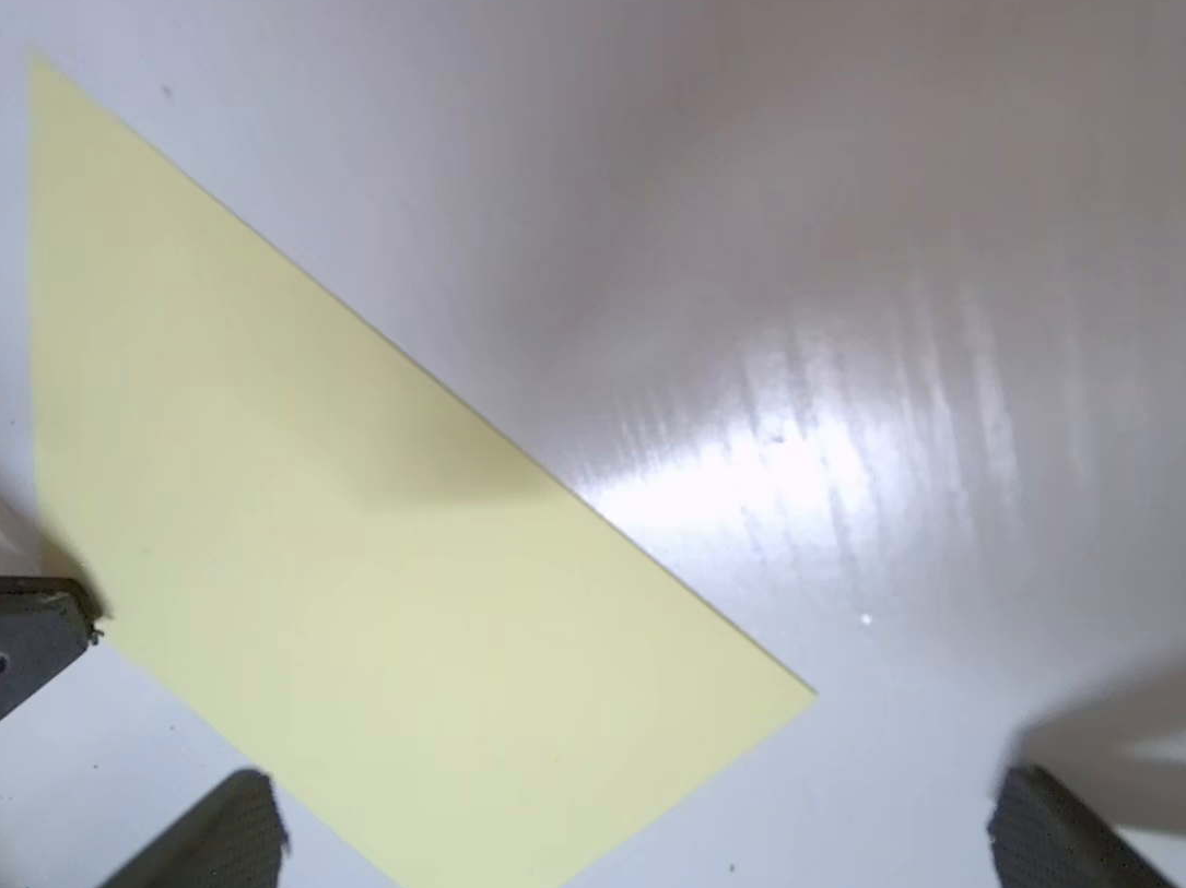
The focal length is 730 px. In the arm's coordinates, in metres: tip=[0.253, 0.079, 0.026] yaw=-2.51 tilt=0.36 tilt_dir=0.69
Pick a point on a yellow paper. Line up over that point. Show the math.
Yellow paper: pixel (474, 678)
Going straight down, the gripper lands at: (675, 692)
Offset right in the image ≈ -0.037 m
Offset up in the image ≈ -0.012 m
Image right, in the arm's axes = (cos(yaw), sin(yaw)) = (cos(-2.51), sin(-2.51)) = (-0.807, -0.590)
Image up, in the arm's axes = (-sin(yaw), cos(yaw)) = (0.590, -0.807)
Move = offset right × image right + offset up × image up = -0.037 × (-0.807, -0.590) + (-0.012) × (0.590, -0.807) = (0.023, 0.032) m
New position = tip + move = (0.253, 0.079) + (0.023, 0.032) = (0.276, 0.111) m
Distance to move = √(0.023² + 0.032²) = 0.039 m
Lined up before the move (within 0.02 m)? 0.039 ≥ 0.02, so no
